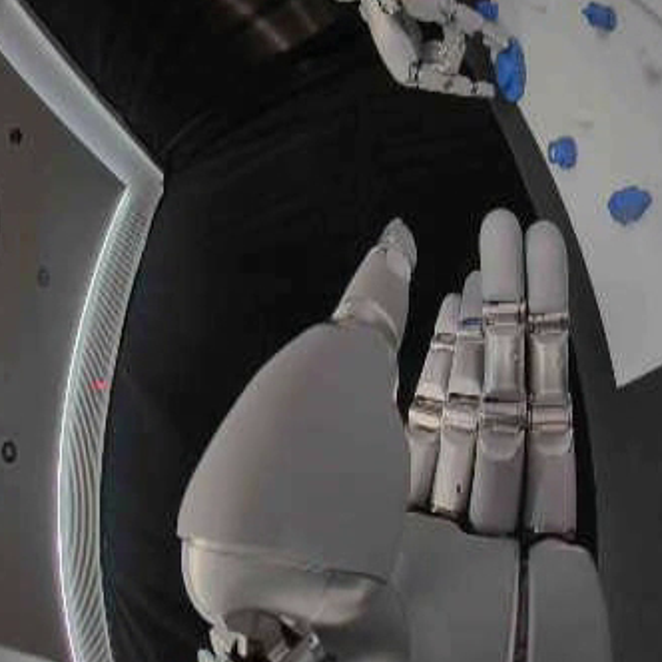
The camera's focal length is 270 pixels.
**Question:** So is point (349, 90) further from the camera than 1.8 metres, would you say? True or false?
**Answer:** False.

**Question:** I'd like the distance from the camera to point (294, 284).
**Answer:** It's 0.868 metres away.

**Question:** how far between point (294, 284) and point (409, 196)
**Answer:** They're about 0.427 metres apart.

